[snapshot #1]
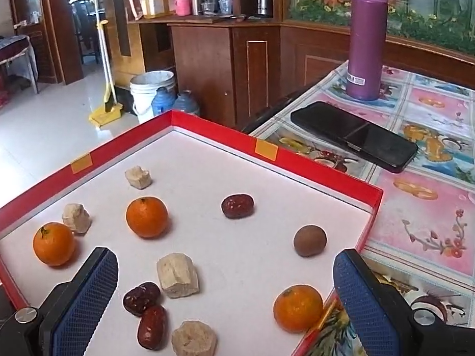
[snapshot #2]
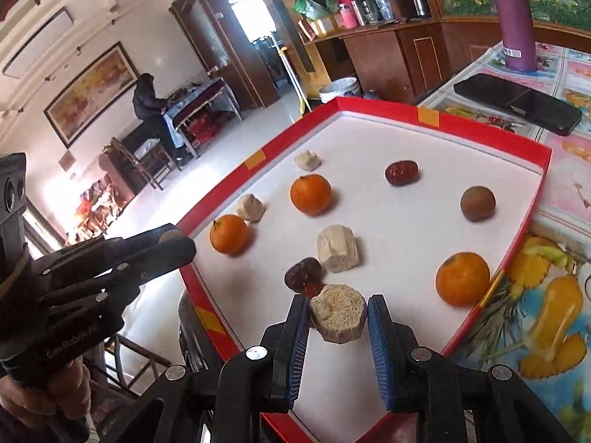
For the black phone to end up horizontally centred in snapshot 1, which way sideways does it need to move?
left

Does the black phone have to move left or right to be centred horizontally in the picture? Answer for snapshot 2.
left

